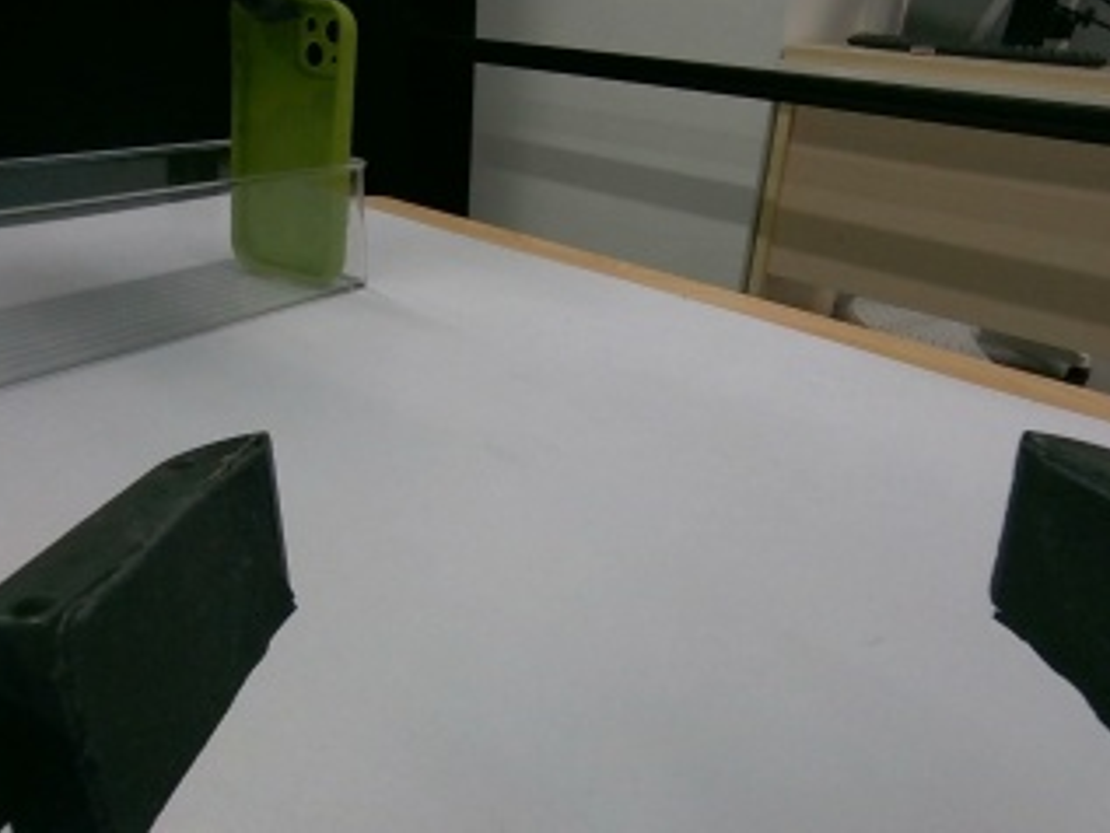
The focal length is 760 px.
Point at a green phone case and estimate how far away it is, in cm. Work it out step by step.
Location: (292, 54)
Opposite edges: (232, 138), (348, 138)
Apparent size = 348 - 232 = 116 px
Actual size ≈ 6.9 cm
Distance from the camera = focal length · actual size / apparent size = 760 · 6.9 / 116 = 45.2 cm
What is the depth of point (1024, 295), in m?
1.280
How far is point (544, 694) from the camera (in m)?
0.198
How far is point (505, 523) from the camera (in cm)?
26.3
